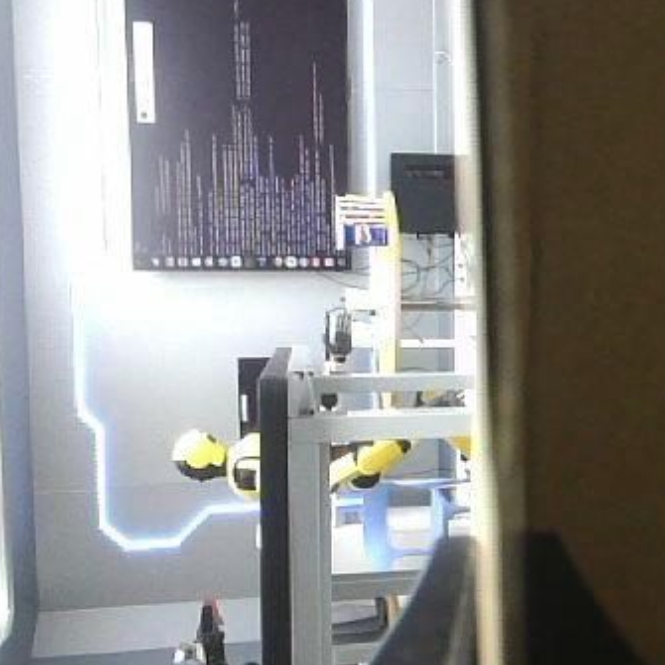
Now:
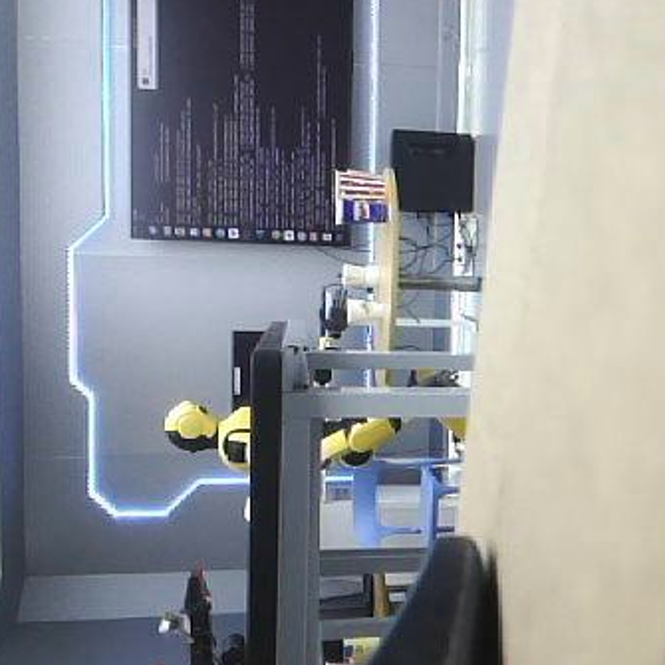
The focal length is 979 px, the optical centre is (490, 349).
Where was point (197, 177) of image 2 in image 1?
[198, 208]
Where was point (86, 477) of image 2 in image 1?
[96, 510]
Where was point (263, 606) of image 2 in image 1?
[276, 633]
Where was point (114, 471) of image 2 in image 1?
[124, 503]
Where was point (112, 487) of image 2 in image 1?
[122, 519]
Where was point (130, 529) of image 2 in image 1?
[142, 560]
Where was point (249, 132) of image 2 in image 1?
[248, 161]
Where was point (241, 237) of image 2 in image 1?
[243, 265]
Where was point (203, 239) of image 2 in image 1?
[205, 268]
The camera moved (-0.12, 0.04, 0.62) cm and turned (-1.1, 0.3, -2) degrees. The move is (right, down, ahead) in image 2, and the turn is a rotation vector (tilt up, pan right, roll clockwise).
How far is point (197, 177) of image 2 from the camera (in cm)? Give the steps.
In image 1: (198, 208)
Lens distortion: small
Without the rotation = (198, 208) rotated by (1.1, -0.3, 2) degrees = (197, 178)
Shift in y = 178 − 177 = 1 px, too small to triangulate
Depth ≈ 492.2 cm
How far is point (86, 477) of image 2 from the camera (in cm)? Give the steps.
In image 1: (96, 510)
Lens distortion: small
Without the rotation = (96, 510) rotated by (1.1, -0.3, 2) degrees = (86, 477)
Shift in x = 86 − 86 = 0 px, too small to triangulate
Depth ≈ 506.1 cm
